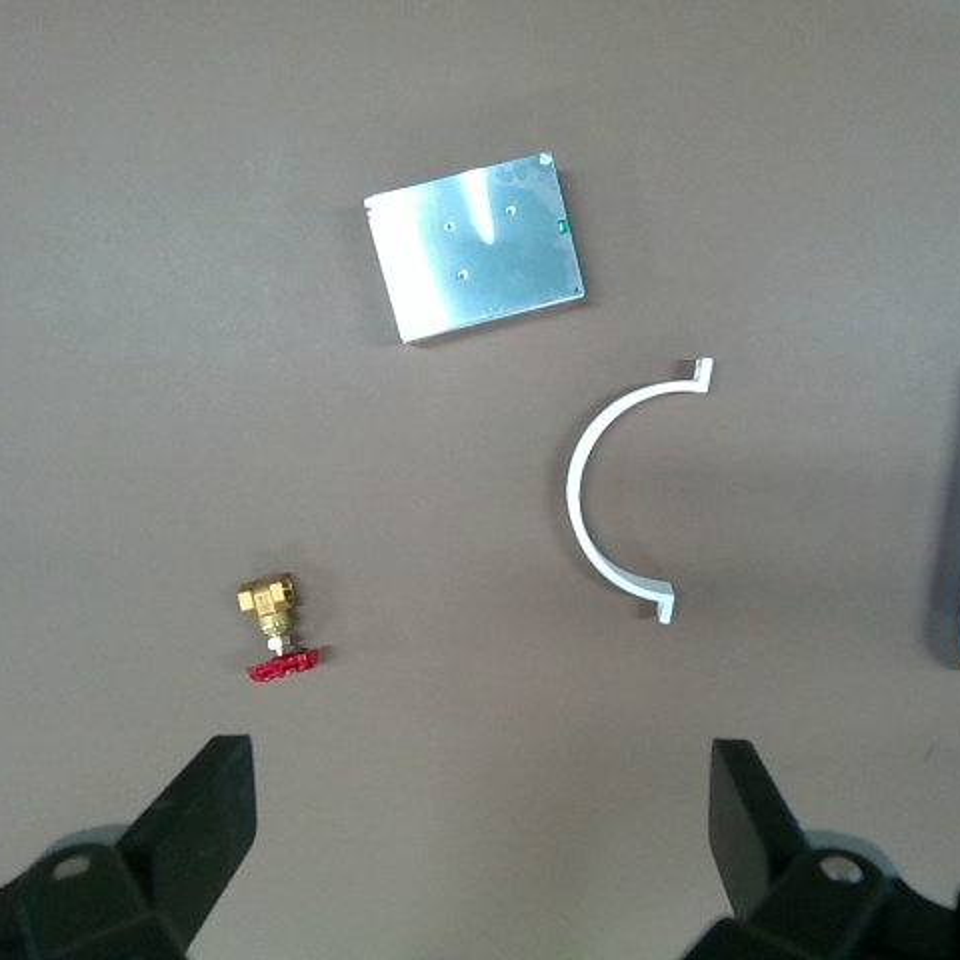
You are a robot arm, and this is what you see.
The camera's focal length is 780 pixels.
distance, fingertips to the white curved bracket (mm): 432
